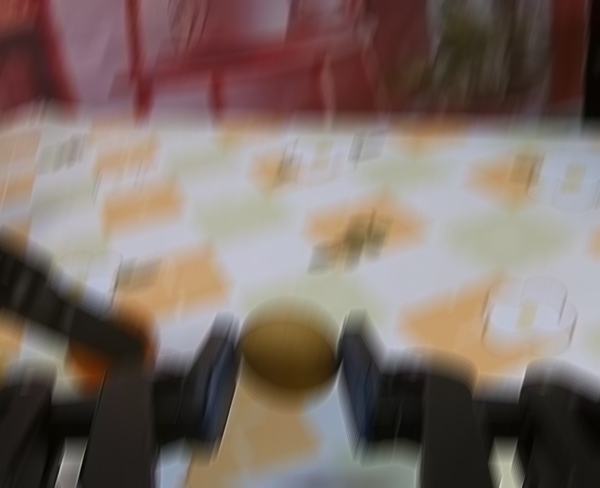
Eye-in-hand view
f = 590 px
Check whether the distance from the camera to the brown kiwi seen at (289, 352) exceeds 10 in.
No
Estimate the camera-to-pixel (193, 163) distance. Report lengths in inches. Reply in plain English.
The depth of pixel (193, 163) is 18.0 in.
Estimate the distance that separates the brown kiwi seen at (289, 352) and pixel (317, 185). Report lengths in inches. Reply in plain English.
The direct distance between the brown kiwi seen at (289, 352) and pixel (317, 185) works out to 10.1 in.
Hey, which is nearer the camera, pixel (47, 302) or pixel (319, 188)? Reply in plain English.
Of pixel (47, 302) and pixel (319, 188), the camera is closer to pixel (47, 302).
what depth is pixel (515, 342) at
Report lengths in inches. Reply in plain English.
The camera sees pixel (515, 342) at a depth of 9.0 in.
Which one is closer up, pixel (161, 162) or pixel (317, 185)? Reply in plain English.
Pixel (161, 162) and pixel (317, 185) differ in depth, and the closer of them is pixel (317, 185).
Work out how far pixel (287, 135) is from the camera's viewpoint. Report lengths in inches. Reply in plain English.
Pixel (287, 135) lies at roughly 18.9 in from the camera.
